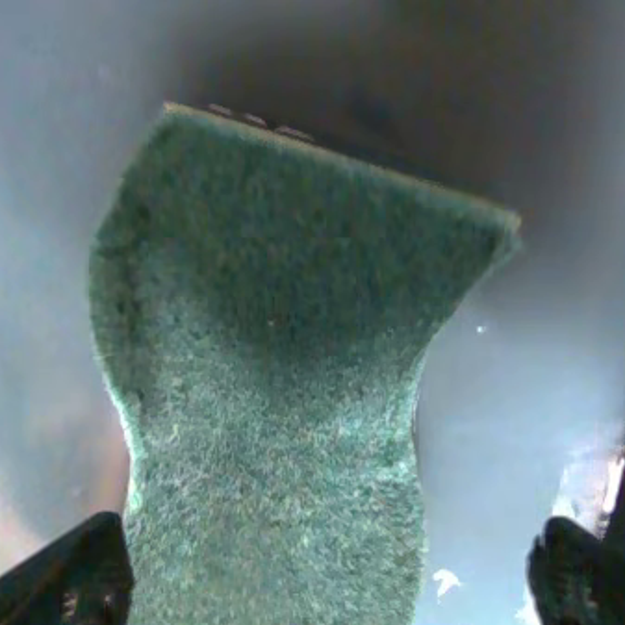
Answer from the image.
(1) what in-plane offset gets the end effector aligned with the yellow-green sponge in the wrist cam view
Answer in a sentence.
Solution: Move 0 inches to the left and 1 inch up.
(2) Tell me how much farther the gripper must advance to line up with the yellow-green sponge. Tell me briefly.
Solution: Looks like 2 inches.
